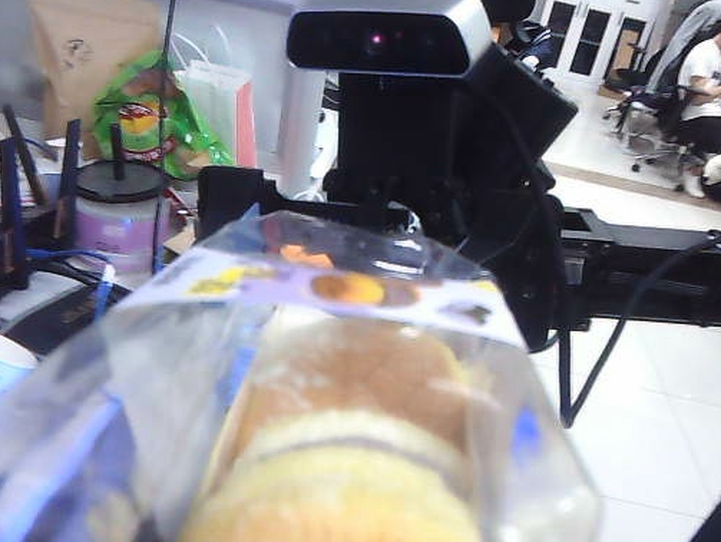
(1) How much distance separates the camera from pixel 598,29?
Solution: It's roughly 524.6 cm from the lens.
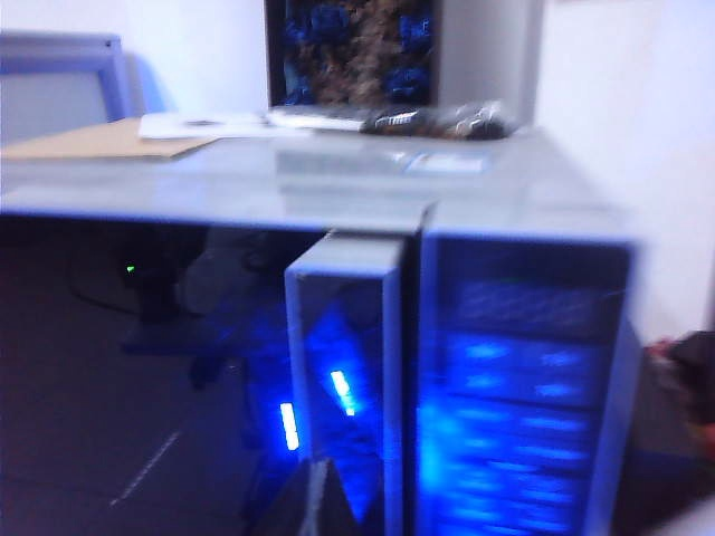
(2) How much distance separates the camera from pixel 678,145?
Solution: It's roughly 55.2 cm from the lens.
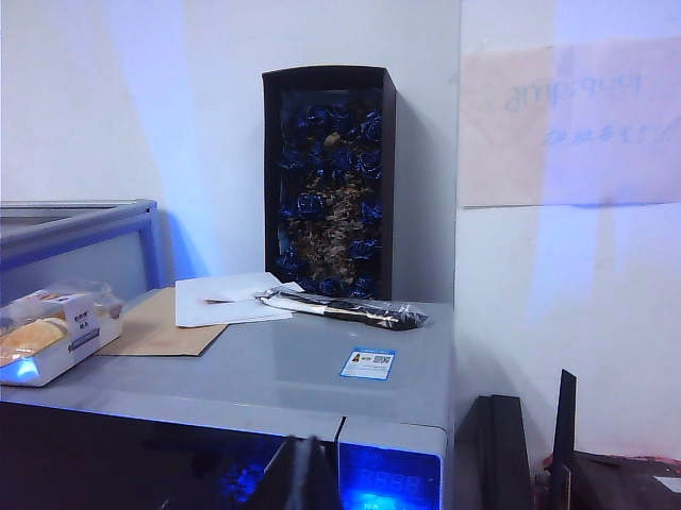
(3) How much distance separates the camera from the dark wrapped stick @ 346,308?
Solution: It's roughly 60.8 cm from the lens.
